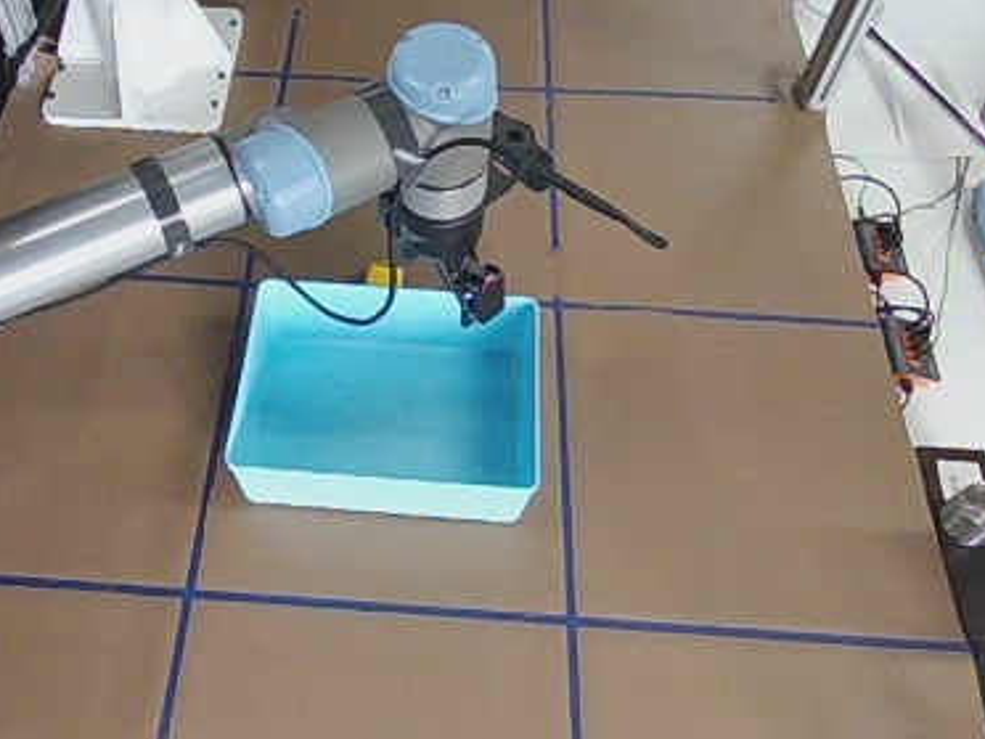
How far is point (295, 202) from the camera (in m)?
0.671
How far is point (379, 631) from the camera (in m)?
1.002
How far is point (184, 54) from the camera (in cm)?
143.9
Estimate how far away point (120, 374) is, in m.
1.177
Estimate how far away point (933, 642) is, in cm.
99.1
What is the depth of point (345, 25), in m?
1.555
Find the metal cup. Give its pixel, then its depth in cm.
(975, 515), 108.3 cm
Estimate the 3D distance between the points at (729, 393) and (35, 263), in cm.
81.0
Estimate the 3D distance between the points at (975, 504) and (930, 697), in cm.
24.5
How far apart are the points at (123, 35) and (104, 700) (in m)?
0.863
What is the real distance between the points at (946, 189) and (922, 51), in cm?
32.5
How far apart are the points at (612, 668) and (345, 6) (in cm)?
108.3
